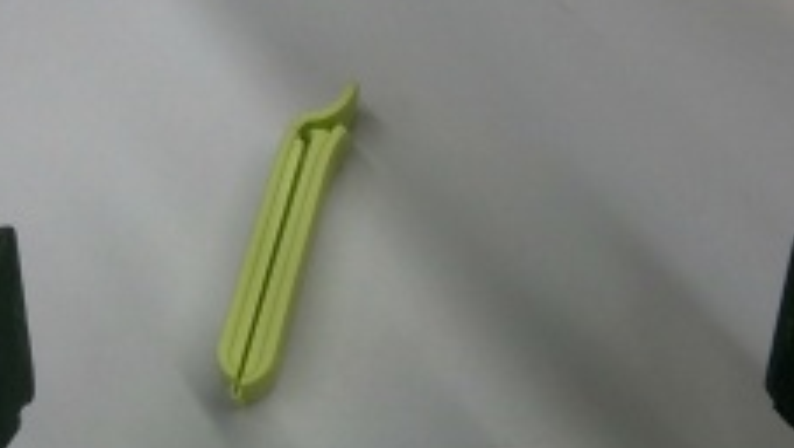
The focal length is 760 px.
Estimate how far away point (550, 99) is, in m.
0.172
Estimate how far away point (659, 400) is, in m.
0.142
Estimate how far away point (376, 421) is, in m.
0.139
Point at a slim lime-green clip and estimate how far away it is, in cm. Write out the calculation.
Position in the image: (285, 246)
Edge pixels: (234, 398), (322, 111)
Span in pixels = √((322 - 234)² + (398 - 111)²) = 300 px
True span ≈ 5.9 cm
Depth = focal length × true span / span in pixels = 760 × 5.9 / 300 = 14.9 cm
